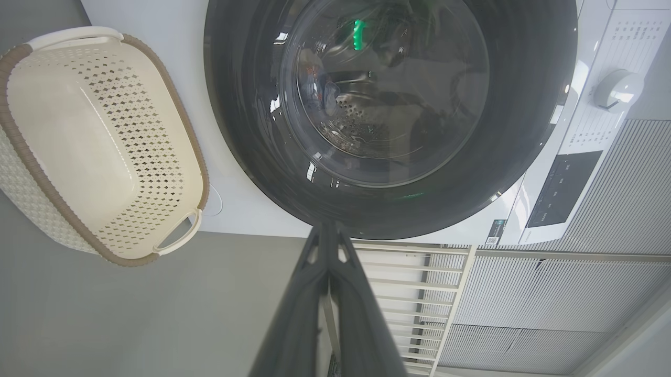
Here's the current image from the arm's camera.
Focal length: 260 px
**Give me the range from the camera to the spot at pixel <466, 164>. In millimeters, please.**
373 millimeters.

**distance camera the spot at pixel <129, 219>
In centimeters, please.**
41.1 centimeters.

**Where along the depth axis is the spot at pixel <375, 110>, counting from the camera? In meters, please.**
0.392 meters.

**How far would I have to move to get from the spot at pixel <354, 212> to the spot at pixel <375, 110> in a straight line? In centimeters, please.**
16.7 centimeters.

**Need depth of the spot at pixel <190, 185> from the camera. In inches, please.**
18.1 inches.

